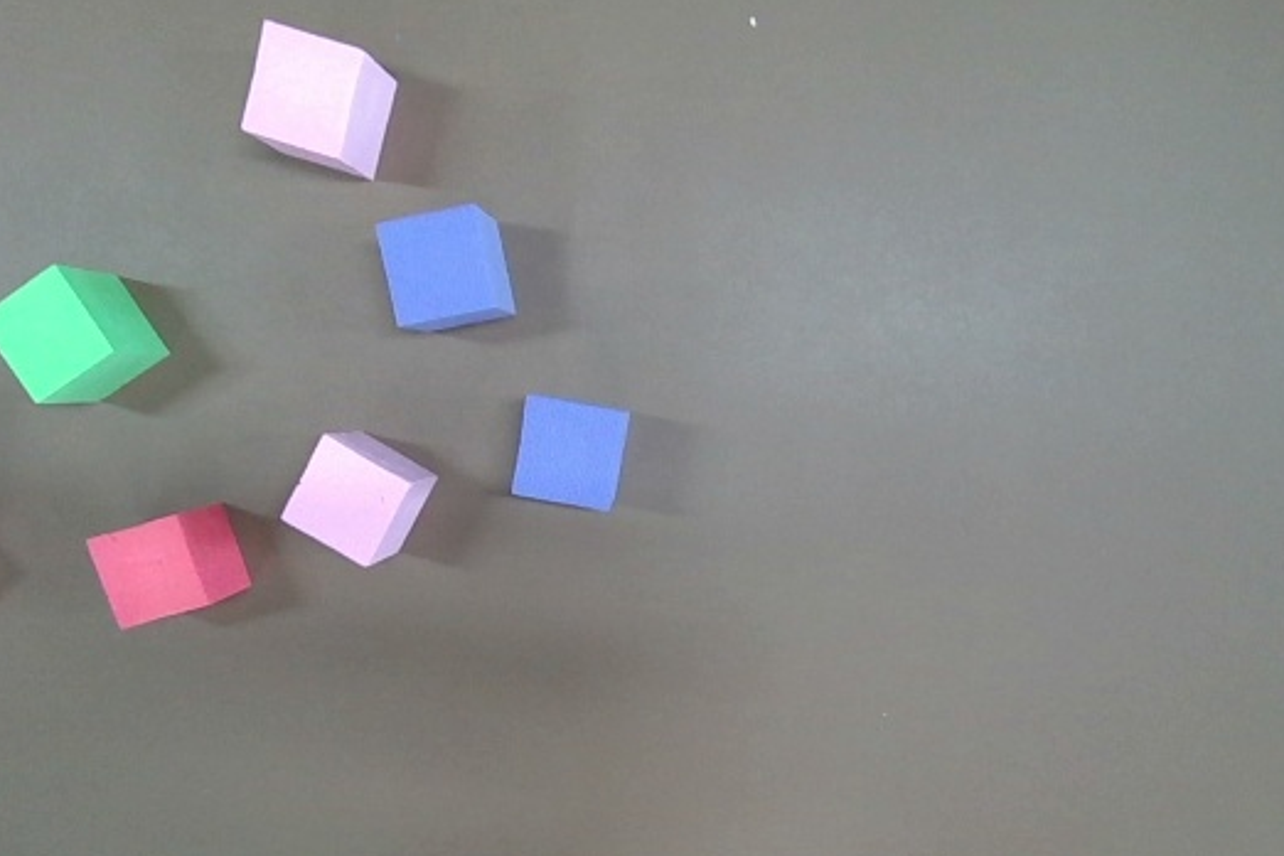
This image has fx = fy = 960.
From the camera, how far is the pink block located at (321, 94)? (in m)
0.539 metres, roughly.
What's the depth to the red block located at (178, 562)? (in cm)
That's 58.5 centimetres.
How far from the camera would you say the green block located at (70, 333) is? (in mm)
It's about 562 millimetres away.
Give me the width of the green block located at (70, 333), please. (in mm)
84 millimetres, roughly.
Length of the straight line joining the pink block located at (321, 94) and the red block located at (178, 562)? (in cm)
About 29.2 centimetres.
